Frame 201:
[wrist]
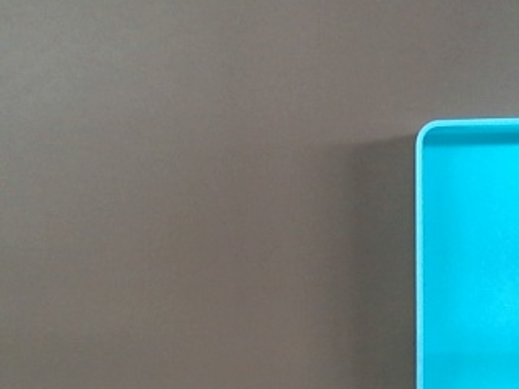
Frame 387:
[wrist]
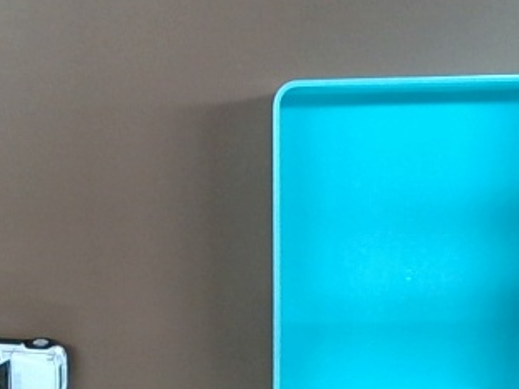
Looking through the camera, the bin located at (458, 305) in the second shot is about 21.8 in away.
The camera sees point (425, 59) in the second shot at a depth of 20.2 in.
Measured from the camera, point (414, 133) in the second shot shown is 20.6 in away.
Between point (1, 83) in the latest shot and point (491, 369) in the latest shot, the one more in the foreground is point (1, 83) in the latest shot.
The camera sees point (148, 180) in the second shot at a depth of 20.2 in.
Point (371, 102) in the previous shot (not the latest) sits 20.0 in from the camera.
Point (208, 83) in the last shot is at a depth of 19.8 in.
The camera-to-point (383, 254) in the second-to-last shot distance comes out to 20.5 in.
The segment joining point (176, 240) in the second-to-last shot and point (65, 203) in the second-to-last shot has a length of 3.9 in.
